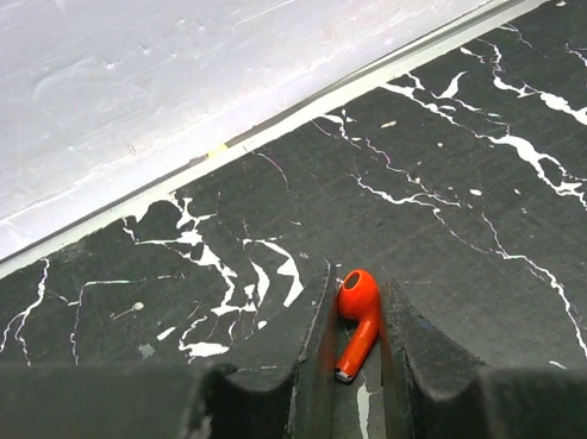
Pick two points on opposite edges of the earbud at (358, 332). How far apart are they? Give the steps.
Real size ≈ 3.0 cm
Opposite edges: (357, 373), (360, 271)
Size in pixels = √((360 - 357)² + (373 - 271)²) = 102 px
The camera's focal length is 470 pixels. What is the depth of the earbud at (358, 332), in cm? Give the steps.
Distance from the camera = focal length · real size / size in pixels = 470 · 3.0 / 102 = 13.8 cm
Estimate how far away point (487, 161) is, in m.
0.187
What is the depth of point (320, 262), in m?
0.166
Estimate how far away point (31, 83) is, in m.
0.174
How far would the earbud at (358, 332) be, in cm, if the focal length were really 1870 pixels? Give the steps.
Distance from the camera = focal length · real size / size in pixels = 1870 · 3.0 / 102 = 55.0 cm
